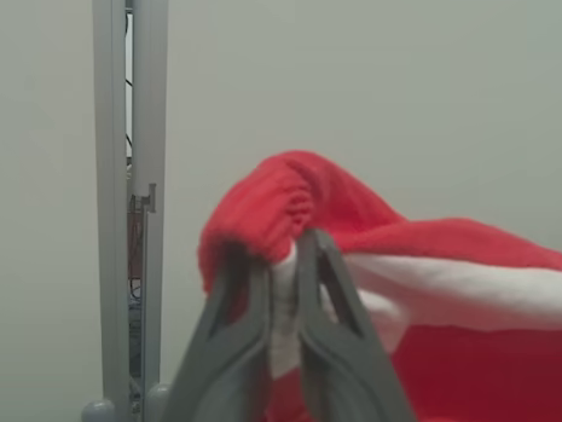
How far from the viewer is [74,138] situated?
0.614 m

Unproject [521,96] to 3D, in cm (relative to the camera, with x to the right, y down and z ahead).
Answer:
(33.6, -16.0, 81.8)

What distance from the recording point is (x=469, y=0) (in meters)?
0.741

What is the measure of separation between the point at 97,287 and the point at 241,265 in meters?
0.613

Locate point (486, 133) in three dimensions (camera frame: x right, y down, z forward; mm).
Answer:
(286, -107, 816)

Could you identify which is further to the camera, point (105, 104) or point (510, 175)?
point (510, 175)

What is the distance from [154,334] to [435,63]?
1.602ft

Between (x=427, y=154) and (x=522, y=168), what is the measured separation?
0.565 feet

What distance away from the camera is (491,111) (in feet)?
2.649

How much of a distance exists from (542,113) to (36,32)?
66.6 centimetres

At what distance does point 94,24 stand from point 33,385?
40.3 cm

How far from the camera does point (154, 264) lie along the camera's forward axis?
698 mm

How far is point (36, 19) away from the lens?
567 mm

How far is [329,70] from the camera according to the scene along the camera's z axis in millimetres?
703

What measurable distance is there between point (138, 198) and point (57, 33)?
0.192m

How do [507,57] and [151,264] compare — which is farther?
[507,57]

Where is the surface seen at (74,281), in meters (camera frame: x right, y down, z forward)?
(-0.227, 0.078, 0.659)

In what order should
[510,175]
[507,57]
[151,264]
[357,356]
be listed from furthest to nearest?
1. [510,175]
2. [507,57]
3. [151,264]
4. [357,356]

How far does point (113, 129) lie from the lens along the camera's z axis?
2.063 feet

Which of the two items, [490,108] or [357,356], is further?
[490,108]

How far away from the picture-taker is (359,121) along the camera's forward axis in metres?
0.739

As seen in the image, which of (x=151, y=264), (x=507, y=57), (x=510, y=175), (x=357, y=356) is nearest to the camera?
(x=357, y=356)

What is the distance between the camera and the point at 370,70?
0.722 meters
